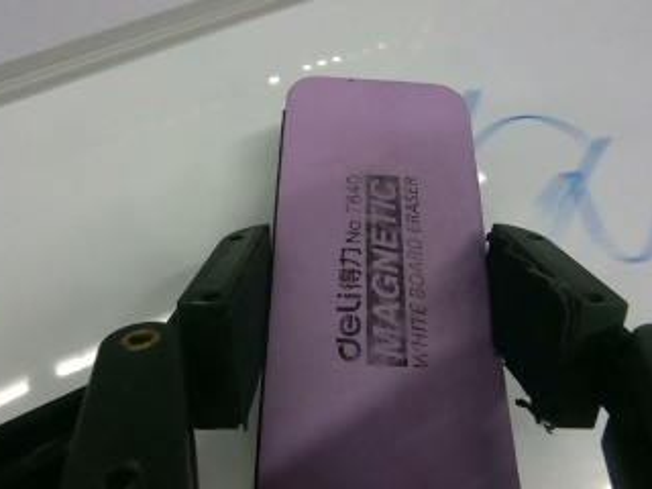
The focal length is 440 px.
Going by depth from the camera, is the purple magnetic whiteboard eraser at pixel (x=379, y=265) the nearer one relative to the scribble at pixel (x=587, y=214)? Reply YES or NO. YES
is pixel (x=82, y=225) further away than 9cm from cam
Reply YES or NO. YES
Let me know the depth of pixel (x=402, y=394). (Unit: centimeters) 8.0cm
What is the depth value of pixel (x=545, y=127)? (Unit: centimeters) 15.3cm
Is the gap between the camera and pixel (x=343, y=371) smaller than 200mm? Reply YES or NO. YES
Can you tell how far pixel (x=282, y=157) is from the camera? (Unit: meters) 0.100m
